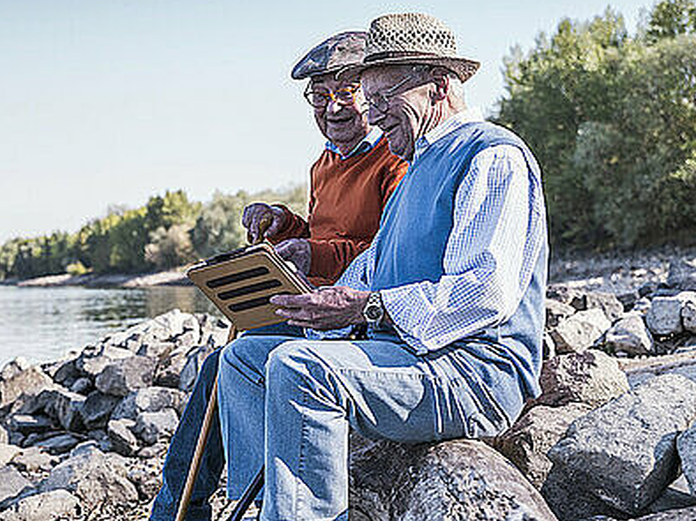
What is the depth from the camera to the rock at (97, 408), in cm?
701.6
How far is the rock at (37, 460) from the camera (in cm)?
598.8
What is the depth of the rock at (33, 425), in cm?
725.4
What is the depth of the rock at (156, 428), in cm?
571.5
